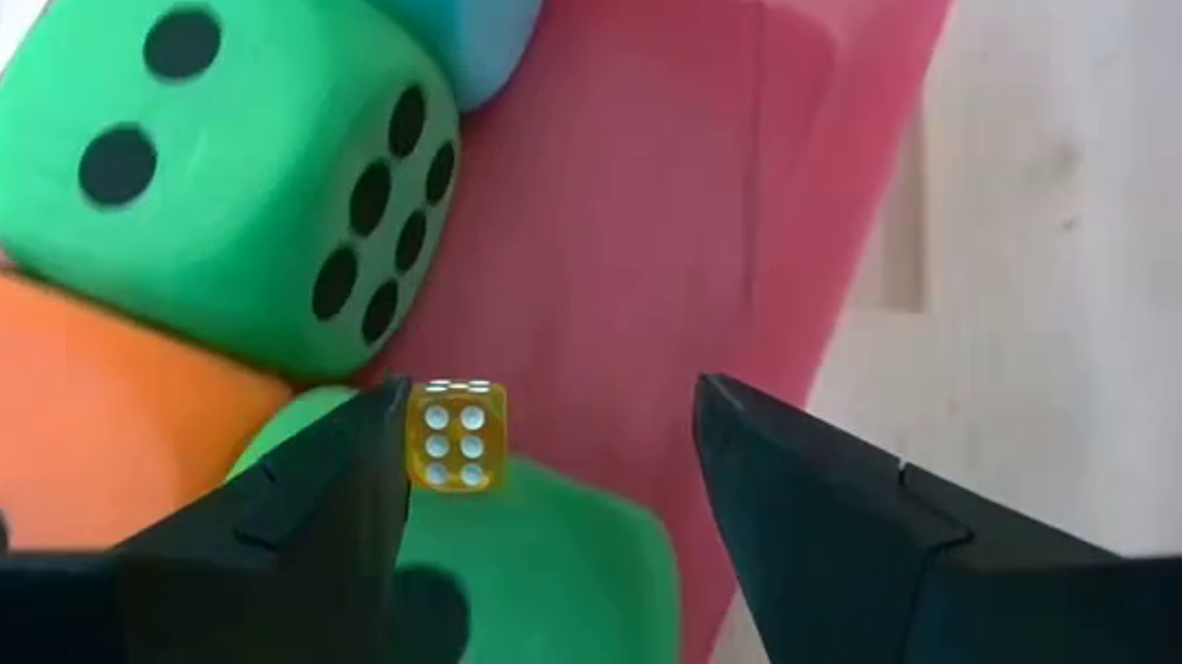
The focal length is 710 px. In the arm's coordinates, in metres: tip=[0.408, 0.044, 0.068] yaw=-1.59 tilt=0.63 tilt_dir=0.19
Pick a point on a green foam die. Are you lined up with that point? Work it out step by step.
Green foam die: at (542, 555)
Spot straight below the gripper: (581, 428)
Error right in the image ≈ -0.004 m
Error up in the image ≈ -0.023 m
Image right, in the arm's axes = (cos(yaw), sin(yaw)) = (cos(-1.59), sin(-1.59)) = (-0.019, -1.000)
Image up, in the arm's axes = (-sin(yaw), cos(yaw)) = (1.000, -0.019)
Move = error right · image right + error up · image up = -0.004 · (-0.019, -1.000) + (-0.023) · (1.000, -0.019) = (-0.023, 0.004) m
Target = tip + move = (0.408, 0.044) + (-0.023, 0.004) = (0.385, 0.048) m
Distance to move = √((-0.023)² + 0.004²) = 0.023 m
Lined up (within 0.02 m)? 0.023 ≥ 0.02, so no
